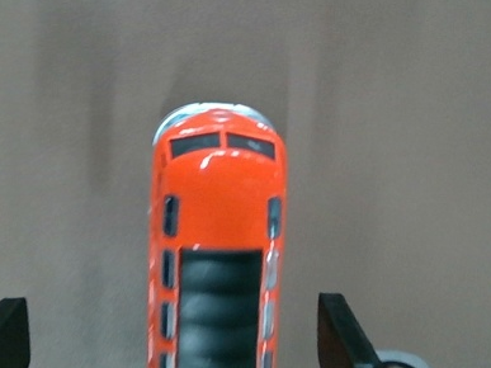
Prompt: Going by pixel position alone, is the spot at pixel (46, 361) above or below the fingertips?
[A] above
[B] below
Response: B

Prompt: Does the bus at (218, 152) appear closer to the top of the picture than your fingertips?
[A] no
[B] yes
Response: B

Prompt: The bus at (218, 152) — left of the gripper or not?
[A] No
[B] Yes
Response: A

